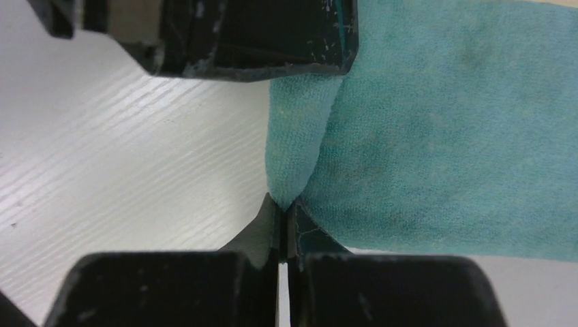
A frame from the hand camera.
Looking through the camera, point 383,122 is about 14 centimetres away.
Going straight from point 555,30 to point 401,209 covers 11 centimetres.
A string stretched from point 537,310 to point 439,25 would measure 19 centimetres.
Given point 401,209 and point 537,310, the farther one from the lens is point 537,310.
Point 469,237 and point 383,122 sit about 8 centimetres from each other.
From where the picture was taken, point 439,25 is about 13 centimetres away.
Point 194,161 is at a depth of 15 centimetres.
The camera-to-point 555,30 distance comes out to 14 centimetres.
